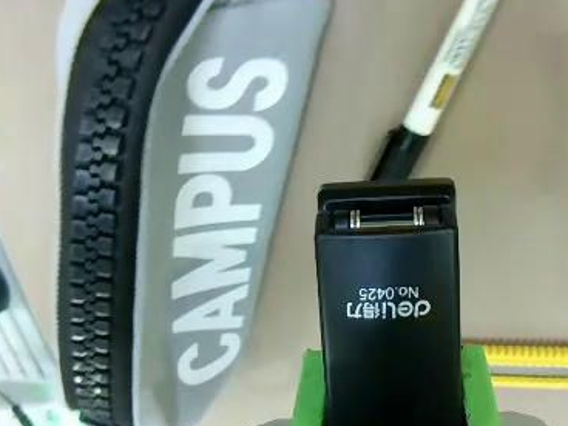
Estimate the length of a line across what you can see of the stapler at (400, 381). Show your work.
Actual size ≈ 2.9 cm
Endpoints: (326, 385), (461, 379)
Apparent size = sqrt((461 - 326)^2 + (385 - 379)^2) = 135 px
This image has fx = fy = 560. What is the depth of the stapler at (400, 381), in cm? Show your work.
Distance from the camera = focal length * actual size / apparent size = 560 * 2.9 / 135 = 12.0 cm
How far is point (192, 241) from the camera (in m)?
0.21
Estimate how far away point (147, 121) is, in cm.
15.3
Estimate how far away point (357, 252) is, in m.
0.11
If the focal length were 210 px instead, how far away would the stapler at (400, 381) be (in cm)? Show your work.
Distance from the camera = focal length * actual size / apparent size = 210 * 2.9 / 135 = 4.5 cm
